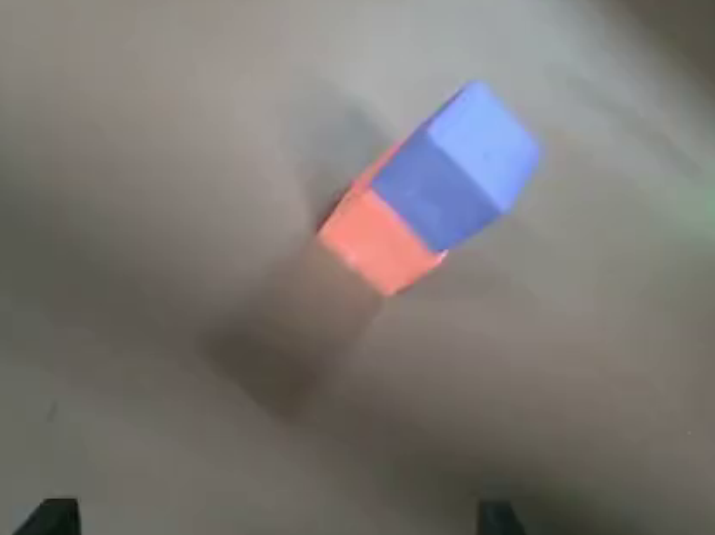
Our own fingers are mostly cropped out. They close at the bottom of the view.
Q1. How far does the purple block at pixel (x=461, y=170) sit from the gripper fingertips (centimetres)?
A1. roughly 22.9 cm

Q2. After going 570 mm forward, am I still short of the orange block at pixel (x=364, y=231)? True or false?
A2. false

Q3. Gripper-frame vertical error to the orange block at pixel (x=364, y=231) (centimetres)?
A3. The up/down move of the end effector in its own frame that lines it up with the orange block at pixel (x=364, y=231) is 5.6 cm up.

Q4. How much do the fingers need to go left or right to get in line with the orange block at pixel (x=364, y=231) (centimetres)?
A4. 3.1 cm to the right, more or less.

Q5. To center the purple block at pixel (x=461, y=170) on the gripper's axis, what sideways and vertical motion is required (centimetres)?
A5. It's 7.6 cm to the right and 8.9 cm up in the gripper's frame.

